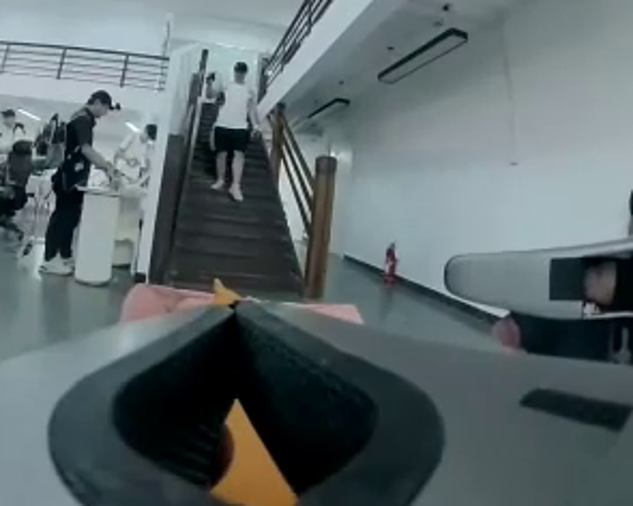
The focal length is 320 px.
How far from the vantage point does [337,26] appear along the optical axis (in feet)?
7.989

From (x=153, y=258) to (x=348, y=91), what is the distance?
3581 mm

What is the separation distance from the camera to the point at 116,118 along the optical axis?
494.0cm

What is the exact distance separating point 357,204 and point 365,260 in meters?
0.822

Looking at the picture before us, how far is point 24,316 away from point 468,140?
3688 mm

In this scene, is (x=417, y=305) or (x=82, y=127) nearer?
(x=82, y=127)

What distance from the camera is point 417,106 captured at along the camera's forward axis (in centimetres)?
350.2

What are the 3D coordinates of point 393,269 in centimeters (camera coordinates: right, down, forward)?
(90.9, 20.3, 402.7)

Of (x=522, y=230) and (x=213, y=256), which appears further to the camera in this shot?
(x=213, y=256)

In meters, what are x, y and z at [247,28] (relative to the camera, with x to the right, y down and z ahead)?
(-1.364, -5.010, 5.986)

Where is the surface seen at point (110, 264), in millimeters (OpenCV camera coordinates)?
(-1549, 174, 2216)

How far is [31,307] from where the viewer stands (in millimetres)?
1523

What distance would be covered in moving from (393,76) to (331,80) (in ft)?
4.315

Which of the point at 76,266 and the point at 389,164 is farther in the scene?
the point at 389,164

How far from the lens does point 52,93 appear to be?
433.5cm

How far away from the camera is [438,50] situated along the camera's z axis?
7.911ft

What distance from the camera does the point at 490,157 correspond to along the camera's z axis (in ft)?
8.974

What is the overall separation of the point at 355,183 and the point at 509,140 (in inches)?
100.74

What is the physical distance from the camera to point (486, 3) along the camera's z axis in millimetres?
2120

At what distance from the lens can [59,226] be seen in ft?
6.954

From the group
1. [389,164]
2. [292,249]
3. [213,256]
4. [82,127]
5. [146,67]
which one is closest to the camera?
[82,127]

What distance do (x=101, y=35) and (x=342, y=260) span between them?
640.9cm

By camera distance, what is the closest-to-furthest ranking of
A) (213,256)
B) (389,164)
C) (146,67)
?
(213,256), (389,164), (146,67)
